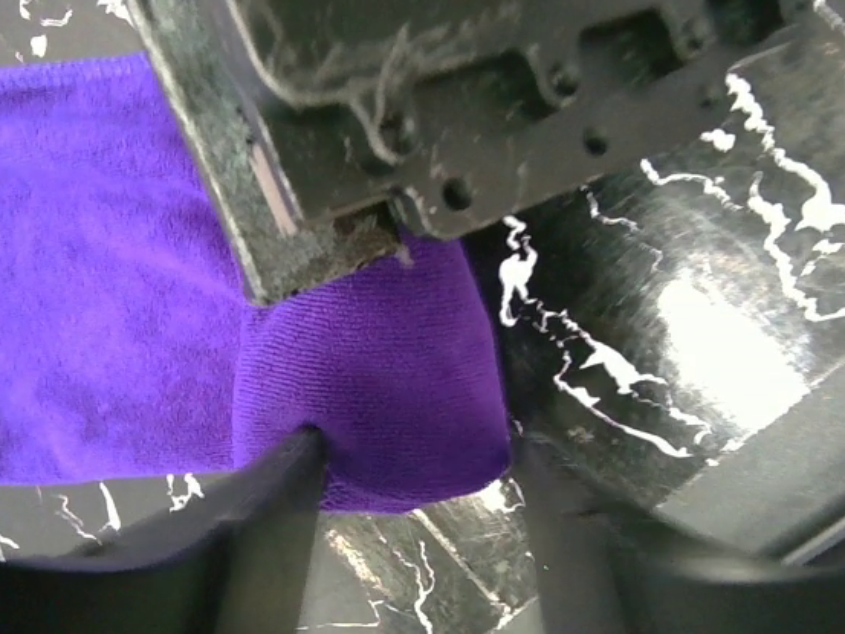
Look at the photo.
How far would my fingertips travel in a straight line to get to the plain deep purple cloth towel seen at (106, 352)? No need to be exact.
13 cm
